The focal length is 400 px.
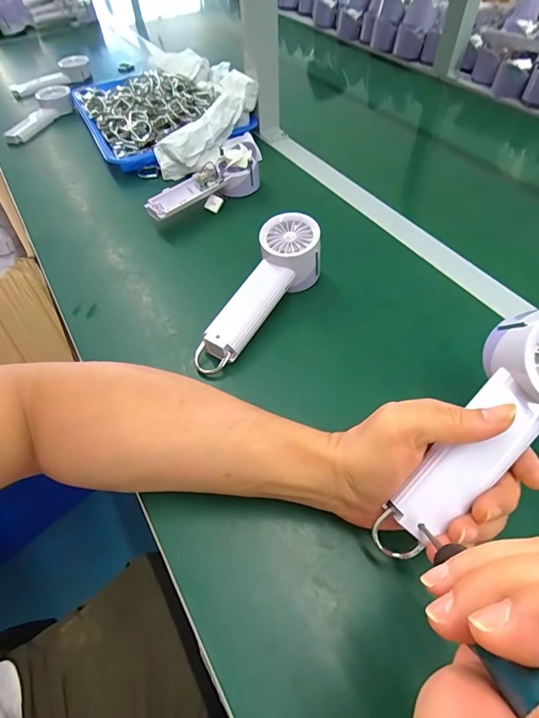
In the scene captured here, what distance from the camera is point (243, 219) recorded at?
0.56m

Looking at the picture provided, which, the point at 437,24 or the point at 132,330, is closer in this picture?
the point at 132,330

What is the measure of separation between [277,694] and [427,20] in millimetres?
1122

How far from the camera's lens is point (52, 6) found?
114.7 cm

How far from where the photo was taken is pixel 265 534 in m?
0.30

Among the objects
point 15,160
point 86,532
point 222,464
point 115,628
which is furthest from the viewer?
point 86,532

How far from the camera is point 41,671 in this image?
1.261ft

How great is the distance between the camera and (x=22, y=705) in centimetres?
36.3

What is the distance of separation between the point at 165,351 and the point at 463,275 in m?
0.40

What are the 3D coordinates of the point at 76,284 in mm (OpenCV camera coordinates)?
(-238, -92, 489)

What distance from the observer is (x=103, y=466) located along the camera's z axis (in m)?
0.29

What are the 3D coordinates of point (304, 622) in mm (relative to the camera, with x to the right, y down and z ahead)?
(24, 177, 267)

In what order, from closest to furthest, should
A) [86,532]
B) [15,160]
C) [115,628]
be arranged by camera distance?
[115,628] → [15,160] → [86,532]

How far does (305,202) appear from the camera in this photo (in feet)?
1.91

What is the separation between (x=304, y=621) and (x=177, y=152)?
59.7 cm

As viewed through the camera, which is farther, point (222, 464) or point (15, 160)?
point (15, 160)

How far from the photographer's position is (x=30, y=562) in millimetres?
1013

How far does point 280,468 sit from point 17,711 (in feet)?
1.12

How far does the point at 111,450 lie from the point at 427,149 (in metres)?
1.01

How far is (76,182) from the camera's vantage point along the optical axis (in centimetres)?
62.6

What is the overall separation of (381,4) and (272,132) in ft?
1.67

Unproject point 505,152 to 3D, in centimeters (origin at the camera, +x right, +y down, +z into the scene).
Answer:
(50.2, -43.8, 84.3)

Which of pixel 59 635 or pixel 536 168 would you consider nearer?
pixel 59 635
